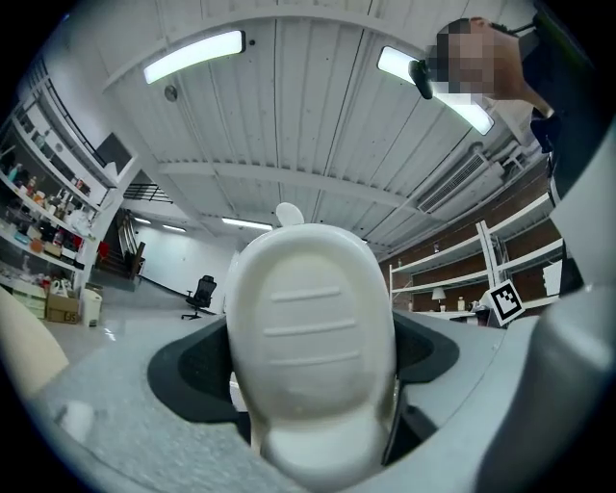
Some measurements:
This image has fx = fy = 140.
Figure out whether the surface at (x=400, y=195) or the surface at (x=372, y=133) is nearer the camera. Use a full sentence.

Between the surface at (x=372, y=133) and the surface at (x=400, y=195), the one that comes first in depth is the surface at (x=372, y=133).

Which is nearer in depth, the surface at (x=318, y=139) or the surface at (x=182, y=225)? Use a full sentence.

Comparing how far the surface at (x=318, y=139) and the surface at (x=182, y=225) are from the camera, the nearer is the surface at (x=318, y=139).

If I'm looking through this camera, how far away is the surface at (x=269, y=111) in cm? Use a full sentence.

In camera coordinates, the surface at (x=269, y=111) has a depth of 124 centimeters.

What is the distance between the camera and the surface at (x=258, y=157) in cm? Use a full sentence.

The surface at (x=258, y=157) lies at roughly 185 centimeters from the camera.

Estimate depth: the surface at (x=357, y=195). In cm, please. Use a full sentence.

The distance from the camera to the surface at (x=357, y=195) comes out to 206 centimeters.

